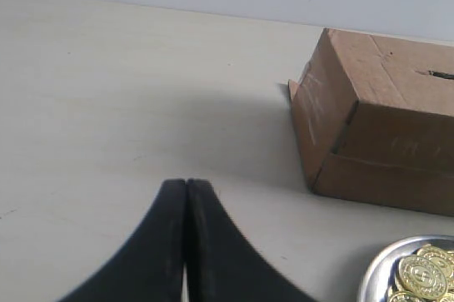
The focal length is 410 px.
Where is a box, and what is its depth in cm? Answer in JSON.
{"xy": [376, 124], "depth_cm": 31.8}
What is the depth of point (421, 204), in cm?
36.1
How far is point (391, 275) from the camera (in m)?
0.298
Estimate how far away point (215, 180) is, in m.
0.369
